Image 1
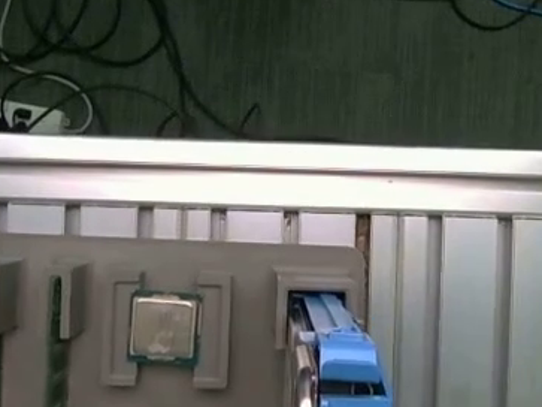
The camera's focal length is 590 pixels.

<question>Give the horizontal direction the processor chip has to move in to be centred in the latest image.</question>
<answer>Right.</answer>
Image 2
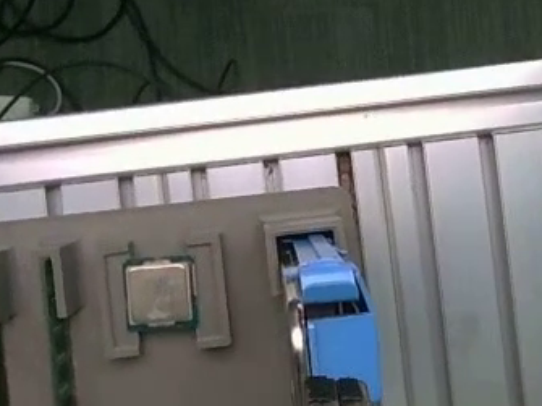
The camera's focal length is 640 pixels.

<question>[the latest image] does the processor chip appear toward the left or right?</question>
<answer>Left.</answer>
